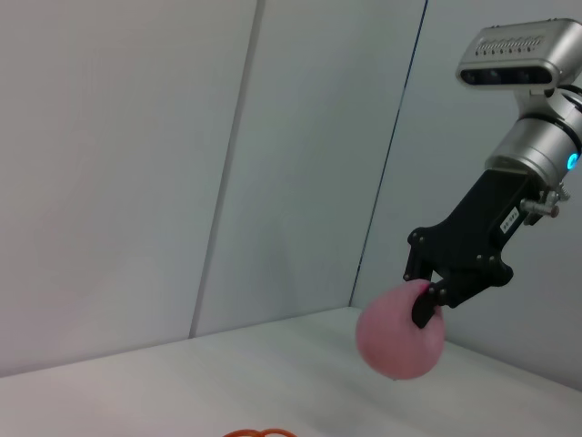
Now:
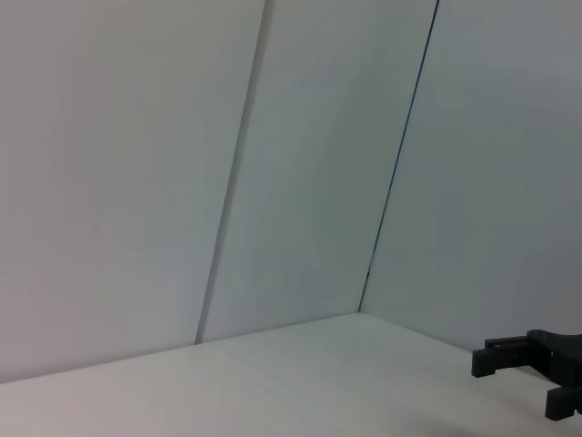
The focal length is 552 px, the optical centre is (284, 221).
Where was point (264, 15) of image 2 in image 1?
[254, 18]
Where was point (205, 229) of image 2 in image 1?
[197, 227]
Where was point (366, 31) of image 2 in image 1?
[356, 31]
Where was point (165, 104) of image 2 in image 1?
[157, 106]
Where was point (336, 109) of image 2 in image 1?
[326, 108]
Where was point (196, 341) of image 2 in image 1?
[190, 336]
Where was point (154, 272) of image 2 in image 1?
[147, 269]
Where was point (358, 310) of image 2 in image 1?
[349, 304]
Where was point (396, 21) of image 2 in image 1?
[385, 20]
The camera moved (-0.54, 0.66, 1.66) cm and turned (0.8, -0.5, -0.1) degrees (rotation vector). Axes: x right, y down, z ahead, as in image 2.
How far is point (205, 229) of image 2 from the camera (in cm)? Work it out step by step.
Match in image 1: (197, 227)
Lens distortion: small
With the camera's turn undone = (197, 227) rotated by (-0.8, 0.5, 0.1) degrees = (202, 235)
Disparity in y = 235 - 229 = 6 px, too small to triangulate
Depth by eye ≈ 59.8 cm
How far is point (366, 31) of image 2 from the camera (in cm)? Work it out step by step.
Match in image 1: (356, 31)
Lens distortion: small
With the camera's turn undone = (356, 31) rotated by (-0.8, 0.5, 0.1) degrees = (361, 39)
Disparity in y = 39 - 31 = 8 px, too small to triangulate
Depth by eye ≈ 76.5 cm
